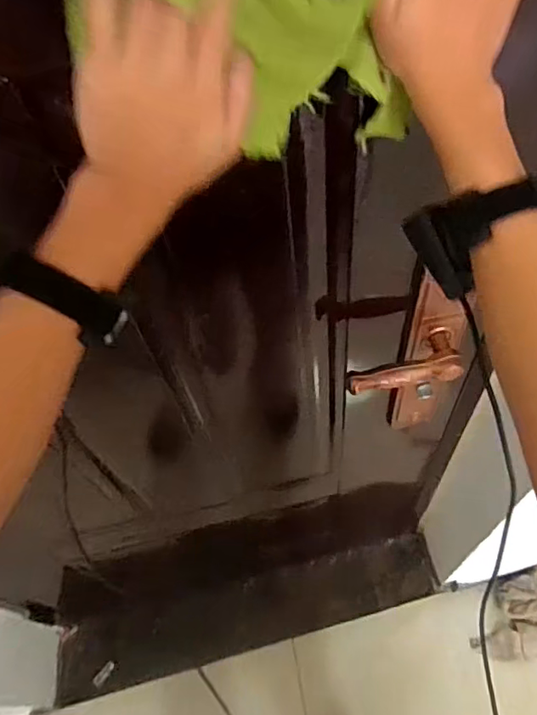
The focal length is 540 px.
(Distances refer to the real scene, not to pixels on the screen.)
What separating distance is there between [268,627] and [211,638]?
0.486 feet

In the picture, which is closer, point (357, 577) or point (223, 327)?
point (223, 327)

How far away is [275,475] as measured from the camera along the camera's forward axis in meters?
1.343

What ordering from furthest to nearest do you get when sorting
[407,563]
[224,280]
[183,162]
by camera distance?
[407,563] > [224,280] > [183,162]

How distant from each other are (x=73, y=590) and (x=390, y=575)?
2.594ft

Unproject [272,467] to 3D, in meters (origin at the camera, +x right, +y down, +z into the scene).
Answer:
(0.019, 0.265, 1.343)

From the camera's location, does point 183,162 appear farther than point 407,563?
No

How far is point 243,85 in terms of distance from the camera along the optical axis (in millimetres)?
330

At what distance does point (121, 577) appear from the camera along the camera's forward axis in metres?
1.458

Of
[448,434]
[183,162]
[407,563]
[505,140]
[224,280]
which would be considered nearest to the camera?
[505,140]

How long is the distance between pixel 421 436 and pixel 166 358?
0.617 meters

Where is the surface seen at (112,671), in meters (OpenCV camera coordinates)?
(-0.362, 0.761, 1.449)

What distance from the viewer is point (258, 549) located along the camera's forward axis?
1491mm

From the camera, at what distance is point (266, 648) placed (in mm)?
1441

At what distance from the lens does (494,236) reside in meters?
0.302

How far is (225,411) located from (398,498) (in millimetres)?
506

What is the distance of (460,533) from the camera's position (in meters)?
1.267

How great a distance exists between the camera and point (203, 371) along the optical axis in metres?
1.337

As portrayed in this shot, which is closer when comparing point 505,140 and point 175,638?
point 505,140

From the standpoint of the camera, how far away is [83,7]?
28.8 centimetres

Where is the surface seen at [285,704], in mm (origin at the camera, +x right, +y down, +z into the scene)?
(53, 835, 1367)

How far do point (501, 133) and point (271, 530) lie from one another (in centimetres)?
131.5

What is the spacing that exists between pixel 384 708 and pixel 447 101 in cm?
144.9
